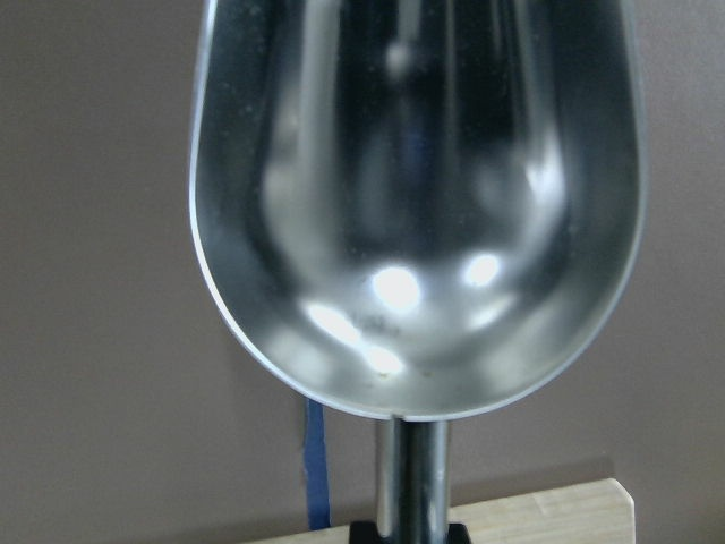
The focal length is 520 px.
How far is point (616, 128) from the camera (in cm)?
13.3
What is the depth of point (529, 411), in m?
0.232
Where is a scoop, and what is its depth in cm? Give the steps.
Location: (416, 195)
Endpoints: (203, 271), (629, 271)
Apparent size = 629 - 203 = 426 px
Physical size ≈ 10.0 cm
Depth = focal length × physical size / apparent size = 520 × 10.0 / 426 = 12.2 cm
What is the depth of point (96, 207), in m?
0.198
